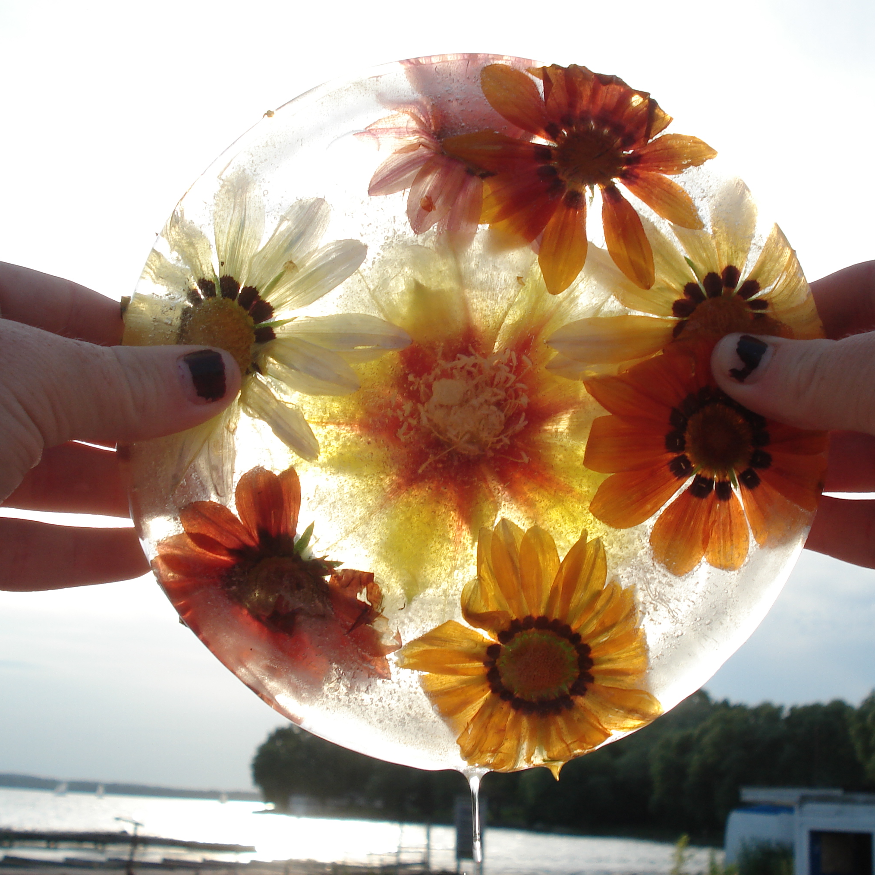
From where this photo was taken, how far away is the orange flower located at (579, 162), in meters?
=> 0.271 meters
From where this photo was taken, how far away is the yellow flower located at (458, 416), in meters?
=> 0.257 meters
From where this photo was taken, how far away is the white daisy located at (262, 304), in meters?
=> 0.268 meters
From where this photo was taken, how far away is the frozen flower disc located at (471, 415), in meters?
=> 0.257 meters
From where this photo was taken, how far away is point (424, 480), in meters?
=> 0.261 meters
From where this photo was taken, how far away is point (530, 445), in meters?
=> 0.261 meters
